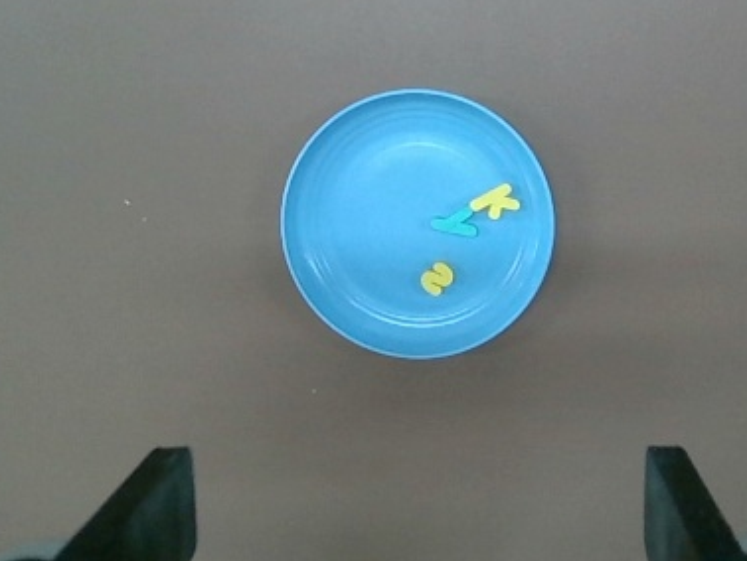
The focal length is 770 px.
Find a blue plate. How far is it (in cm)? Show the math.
Pixel: (400, 160)
Endpoints: (321, 127), (512, 318)
Apparent span = √((512 - 321)² + (318 - 127)²) = 270 px
Physical span ≈ 19.6 cm
Depth = focal length · physical span / apparent span = 770 · 19.6 / 270 = 55.9 cm
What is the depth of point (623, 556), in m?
0.60
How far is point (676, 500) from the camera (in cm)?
12.6
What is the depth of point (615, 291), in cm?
58.1
